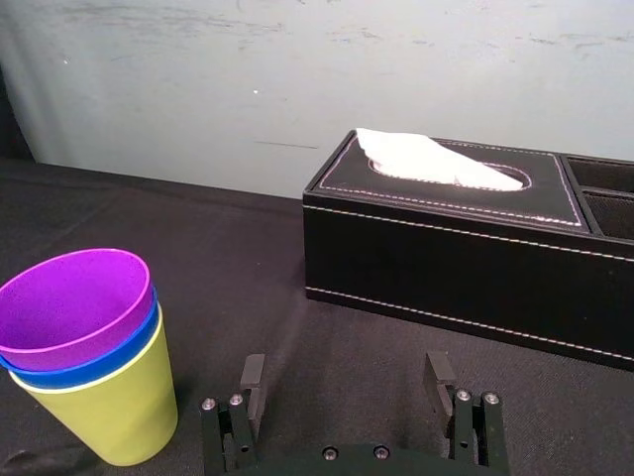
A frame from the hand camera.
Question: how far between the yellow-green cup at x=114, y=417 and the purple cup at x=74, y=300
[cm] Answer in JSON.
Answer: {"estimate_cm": 6.2}

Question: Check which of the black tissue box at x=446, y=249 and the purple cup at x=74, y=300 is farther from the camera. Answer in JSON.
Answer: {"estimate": "black tissue box"}

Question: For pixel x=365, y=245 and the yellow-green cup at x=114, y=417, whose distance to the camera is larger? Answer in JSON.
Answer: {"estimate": "pixel x=365, y=245"}

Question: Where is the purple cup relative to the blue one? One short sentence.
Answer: The purple cup is nested inside the blue cup.

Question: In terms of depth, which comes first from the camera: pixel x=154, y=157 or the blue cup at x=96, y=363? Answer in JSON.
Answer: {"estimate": "blue cup at x=96, y=363"}

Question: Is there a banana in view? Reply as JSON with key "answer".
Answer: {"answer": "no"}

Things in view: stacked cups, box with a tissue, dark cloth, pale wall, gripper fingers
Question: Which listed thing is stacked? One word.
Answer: Cups

